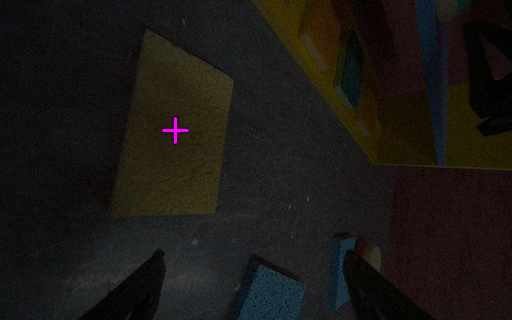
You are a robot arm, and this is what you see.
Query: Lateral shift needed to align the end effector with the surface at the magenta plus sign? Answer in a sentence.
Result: Lining my fingers up with the surface at the magenta plus sign takes a sideways move of 5.9 centimetres to the left.
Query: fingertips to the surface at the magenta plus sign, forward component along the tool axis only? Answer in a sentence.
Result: To be level with the surface at the magenta plus sign, the gripper must still advance 7.1 centimetres.
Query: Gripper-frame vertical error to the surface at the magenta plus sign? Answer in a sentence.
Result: Measured in the wrist cam image, the surface at the magenta plus sign's vertical distance from the end effector's aim line is 4.4 centimetres up.
